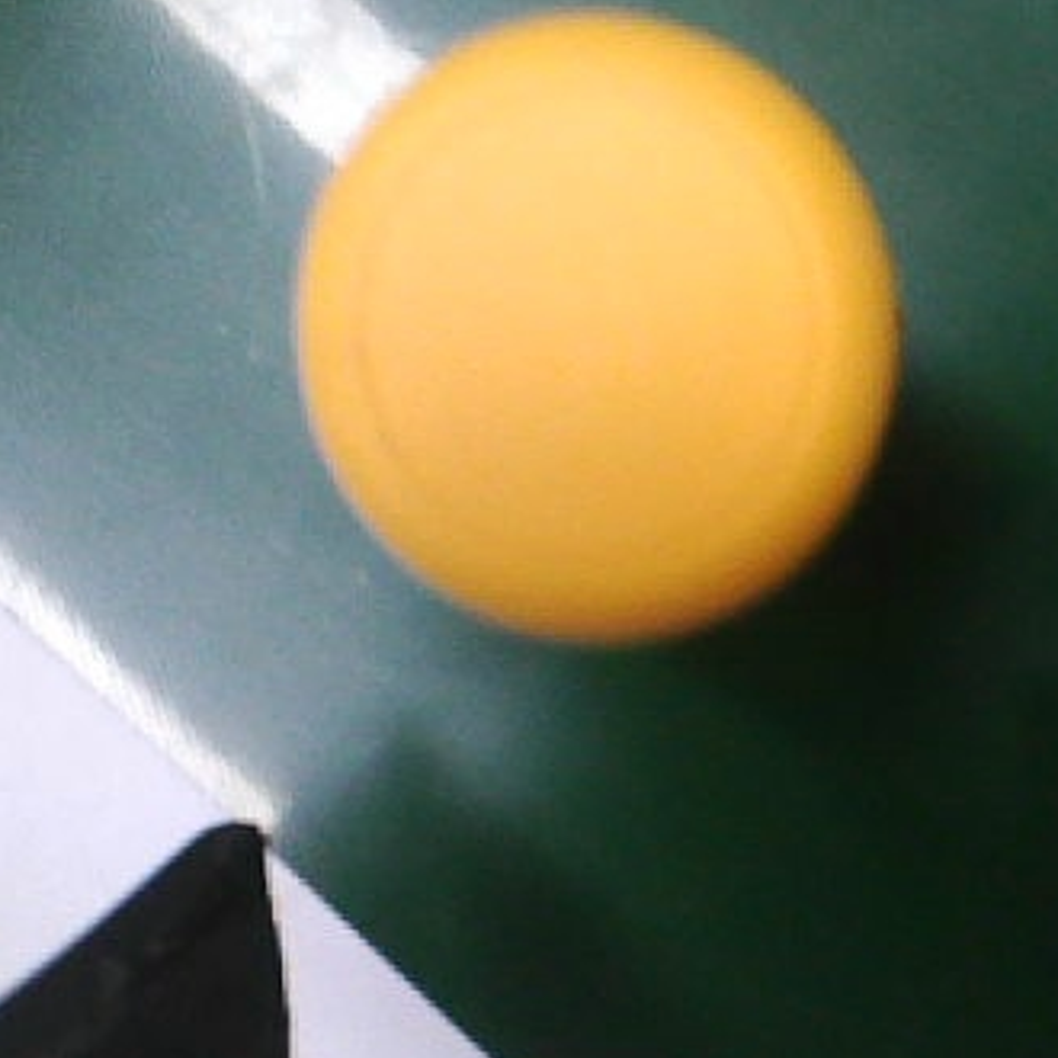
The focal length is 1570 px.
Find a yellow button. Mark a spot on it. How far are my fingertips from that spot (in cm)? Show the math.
Where the fingertips would meet: pixel (738, 931), depth ≈ 11.7 cm
Yellow button: pixel (597, 325), depth ≈ 8.4 cm
Forward = object depth − fingertip depth = 8.4 − 11.7 = -3.3 cm
Right of the fingertips ≈ -0.8 cm
Down from the fingertips ≈ -4.1 cm
Distance = √(forward² + right² + down²) = √((-3.3)² + (-0.8)² + (-4.1)²) = 5.3 cm
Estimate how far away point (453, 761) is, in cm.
17.2
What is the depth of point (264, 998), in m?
0.11
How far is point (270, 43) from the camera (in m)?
0.17
